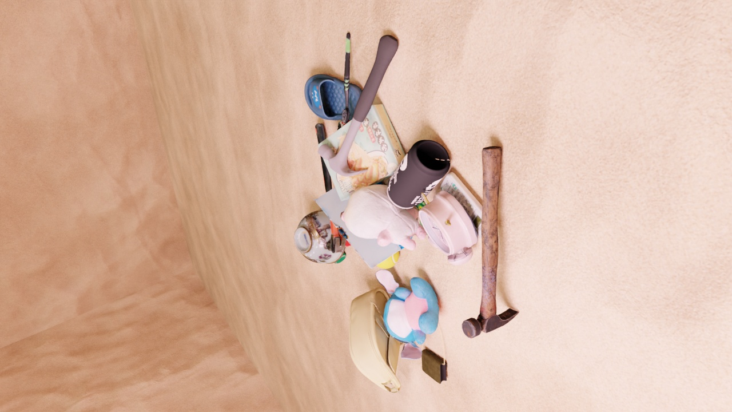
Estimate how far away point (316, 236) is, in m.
1.41
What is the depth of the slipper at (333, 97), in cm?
119.3
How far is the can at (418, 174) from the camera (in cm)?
100.7
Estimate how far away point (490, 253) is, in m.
0.89
